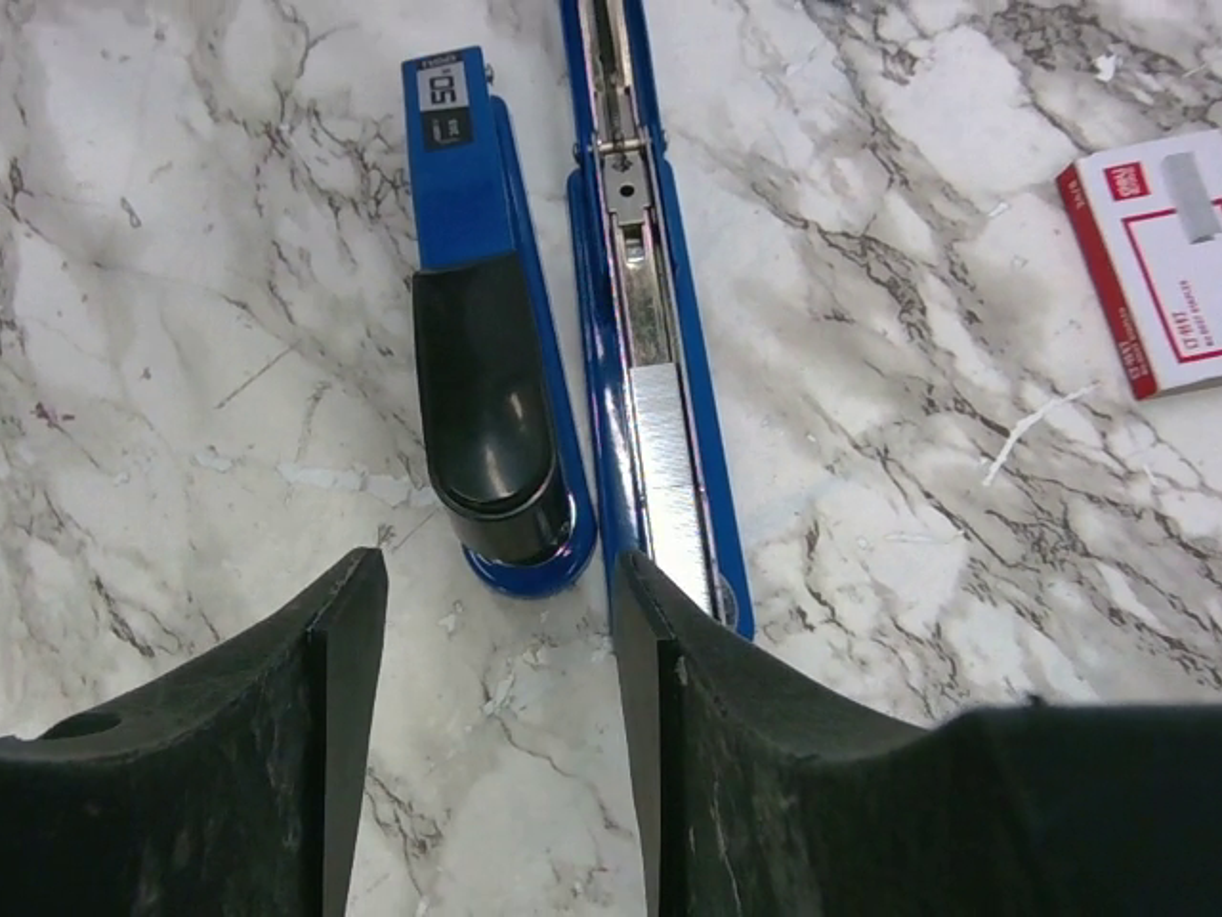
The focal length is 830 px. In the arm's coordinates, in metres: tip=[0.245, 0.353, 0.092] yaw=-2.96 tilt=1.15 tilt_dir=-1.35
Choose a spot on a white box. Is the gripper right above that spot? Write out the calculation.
White box: pixel (1203, 316)
Spot straight below the gripper: (543, 613)
Error right in the picture ~ 0.174 m
Error up in the picture ~ 0.071 m
Picture right, in the arm's axes = (cos(yaw), sin(yaw)) = (cos(-2.96), sin(-2.96)) = (-0.984, -0.181)
Picture up, in the arm's axes = (-sin(yaw), cos(yaw)) = (0.181, -0.984)
Move = error right * picture right + error up * picture up = 0.174 * (-0.984, -0.181) + 0.071 * (0.181, -0.984) = (-0.158, -0.101) m
Goal = tip + move = (0.245, 0.353) + (-0.158, -0.101) = (0.087, 0.252) m
Length of the move = sqrt((-0.158)**2 + (-0.101)**2) = 0.188 m
Lined up (within 0.02 m)? 0.188 >= 0.02, so no
